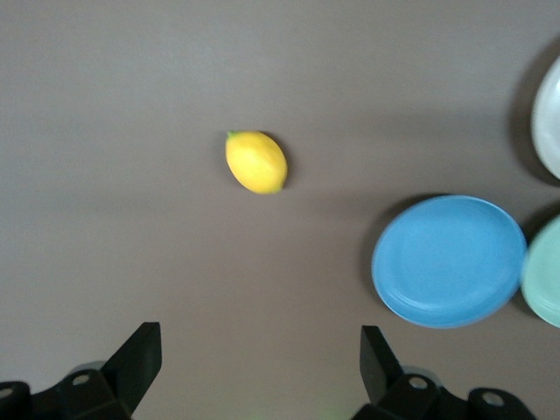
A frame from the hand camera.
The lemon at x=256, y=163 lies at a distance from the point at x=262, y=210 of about four inches.
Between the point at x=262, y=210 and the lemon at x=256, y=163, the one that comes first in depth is the lemon at x=256, y=163.
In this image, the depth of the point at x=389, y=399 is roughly four inches.
